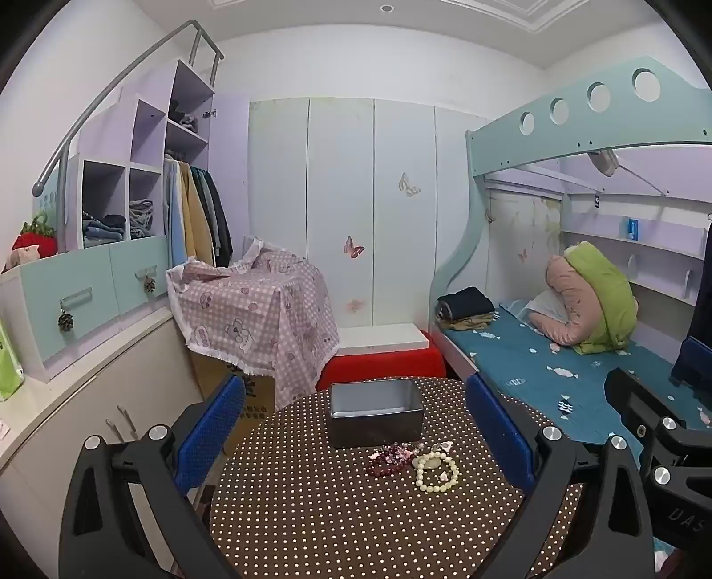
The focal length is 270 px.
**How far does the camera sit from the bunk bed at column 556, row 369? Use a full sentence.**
The camera is separated from the bunk bed at column 556, row 369 by 101.6 cm.

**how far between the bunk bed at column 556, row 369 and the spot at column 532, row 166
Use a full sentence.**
As the crow flies, the bunk bed at column 556, row 369 to the spot at column 532, row 166 is 108.8 cm.

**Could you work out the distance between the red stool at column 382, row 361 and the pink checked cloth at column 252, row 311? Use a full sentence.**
As the crow flies, the red stool at column 382, row 361 to the pink checked cloth at column 252, row 311 is 79.7 cm.

